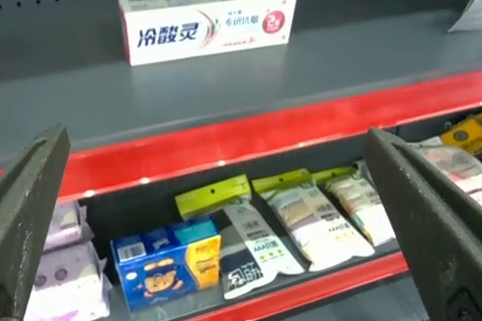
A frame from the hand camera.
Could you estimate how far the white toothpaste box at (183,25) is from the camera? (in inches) 15.8 inches.
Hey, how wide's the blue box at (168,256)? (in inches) 6.2 inches.
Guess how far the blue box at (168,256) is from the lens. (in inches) 22.3 inches.
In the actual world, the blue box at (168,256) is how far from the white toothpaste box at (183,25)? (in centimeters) 33.4 centimeters.
